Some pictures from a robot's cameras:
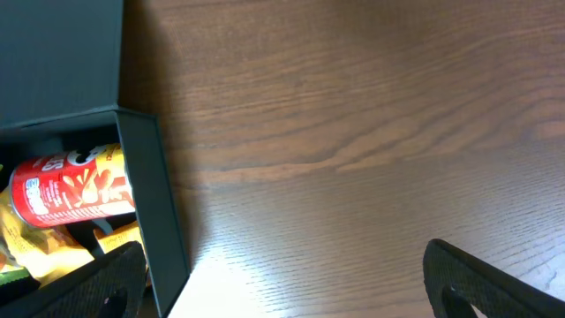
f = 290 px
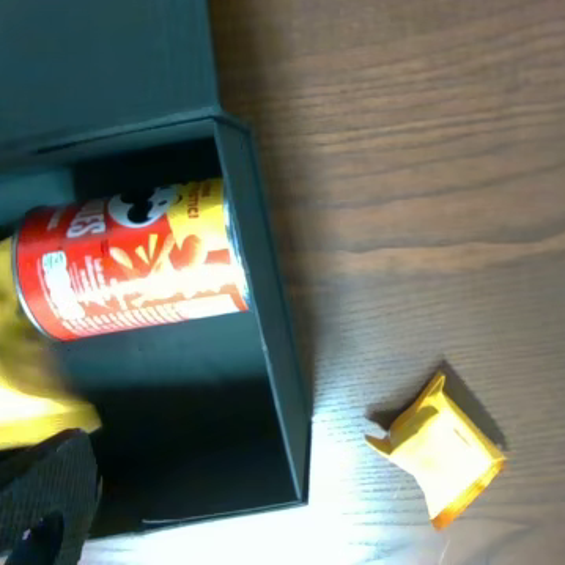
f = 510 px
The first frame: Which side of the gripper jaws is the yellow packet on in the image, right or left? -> left
